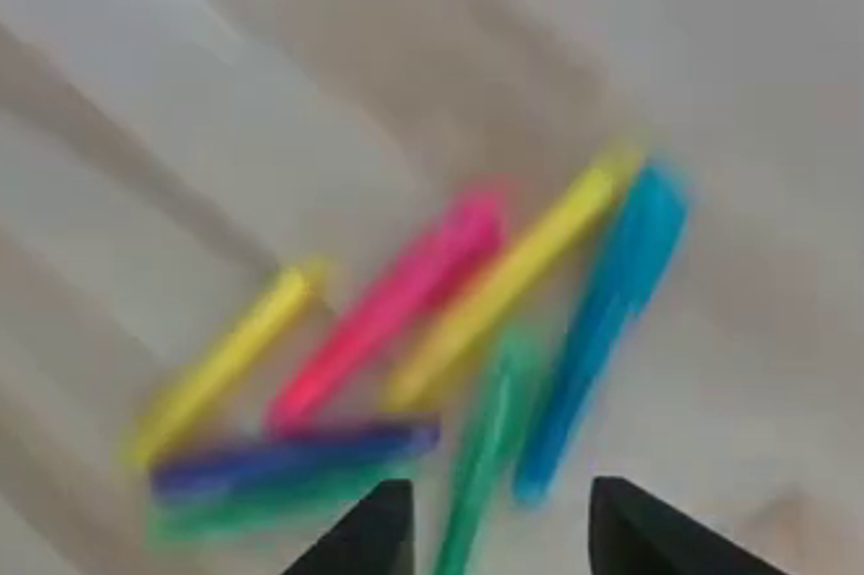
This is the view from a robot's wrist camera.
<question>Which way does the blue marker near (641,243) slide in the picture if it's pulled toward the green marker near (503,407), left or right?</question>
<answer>left</answer>
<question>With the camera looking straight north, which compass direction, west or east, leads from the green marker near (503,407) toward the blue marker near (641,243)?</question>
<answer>east</answer>
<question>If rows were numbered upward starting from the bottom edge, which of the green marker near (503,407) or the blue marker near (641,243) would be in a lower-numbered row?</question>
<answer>the green marker</answer>
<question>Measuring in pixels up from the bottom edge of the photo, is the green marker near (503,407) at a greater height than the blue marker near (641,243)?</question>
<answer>no</answer>
